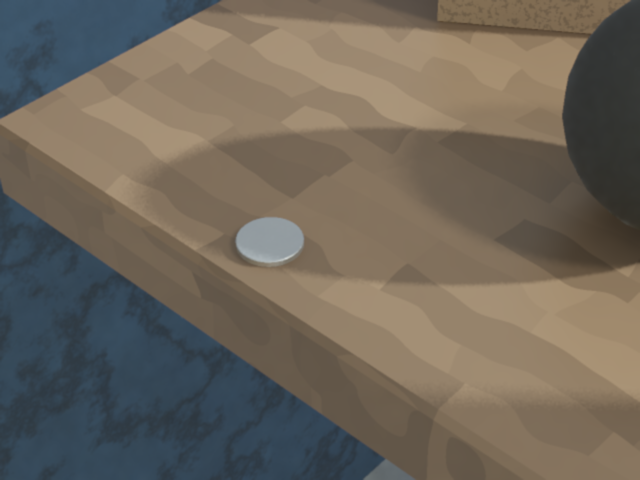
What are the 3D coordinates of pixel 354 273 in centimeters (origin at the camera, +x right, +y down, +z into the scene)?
(0.9, 0.9, 32.7)

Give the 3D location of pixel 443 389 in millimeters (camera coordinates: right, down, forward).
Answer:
(29, 36, 296)

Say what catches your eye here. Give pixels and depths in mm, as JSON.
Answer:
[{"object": "coin", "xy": [269, 242], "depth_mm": 334}]

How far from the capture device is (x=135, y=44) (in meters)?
0.80

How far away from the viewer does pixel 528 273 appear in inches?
12.84

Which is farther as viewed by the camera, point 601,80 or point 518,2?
point 518,2

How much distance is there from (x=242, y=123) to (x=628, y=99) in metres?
0.13

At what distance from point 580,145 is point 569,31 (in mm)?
110

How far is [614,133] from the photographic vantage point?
30.2 centimetres

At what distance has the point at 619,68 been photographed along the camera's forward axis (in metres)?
0.30

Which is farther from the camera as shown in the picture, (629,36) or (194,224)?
(194,224)

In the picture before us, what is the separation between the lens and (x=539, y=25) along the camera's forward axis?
0.41 meters

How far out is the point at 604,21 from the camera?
319 mm

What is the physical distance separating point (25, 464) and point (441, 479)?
26.07 inches

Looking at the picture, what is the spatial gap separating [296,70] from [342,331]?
0.12 meters

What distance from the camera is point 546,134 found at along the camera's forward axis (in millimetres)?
372

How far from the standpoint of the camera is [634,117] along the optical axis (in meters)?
0.30

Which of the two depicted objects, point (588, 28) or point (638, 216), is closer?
point (638, 216)
